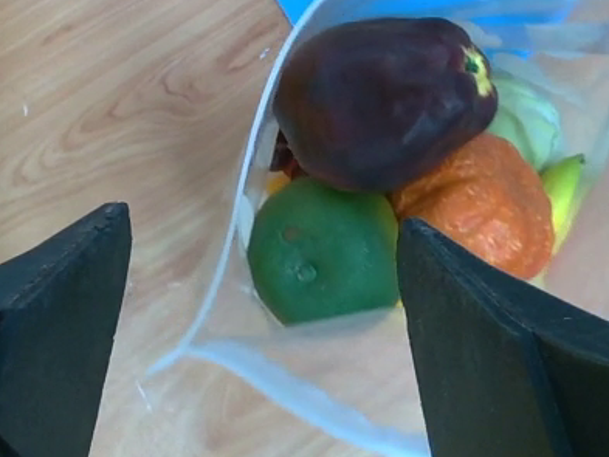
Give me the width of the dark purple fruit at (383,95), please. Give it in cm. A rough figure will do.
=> I'd estimate 8 cm.
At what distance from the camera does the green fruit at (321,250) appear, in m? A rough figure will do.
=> That's 0.26 m.
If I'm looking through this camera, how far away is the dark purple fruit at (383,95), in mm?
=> That's 220 mm.
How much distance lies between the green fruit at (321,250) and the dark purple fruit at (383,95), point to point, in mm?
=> 77 mm or so.
